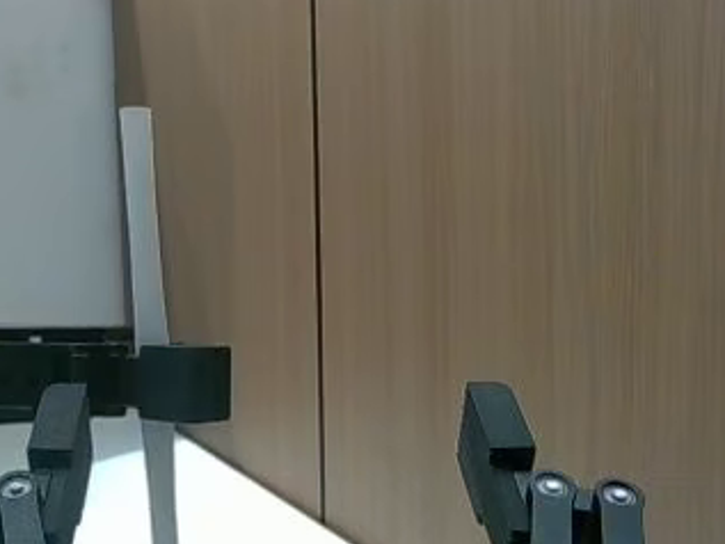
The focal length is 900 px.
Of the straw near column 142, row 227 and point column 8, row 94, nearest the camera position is the straw near column 142, row 227.
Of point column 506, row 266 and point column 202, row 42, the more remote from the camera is point column 202, row 42.
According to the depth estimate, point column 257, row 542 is 67 cm from the camera.
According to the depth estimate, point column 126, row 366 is 22 cm from the camera.
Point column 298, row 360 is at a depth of 70 cm.
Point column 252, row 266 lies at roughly 74 cm from the camera.
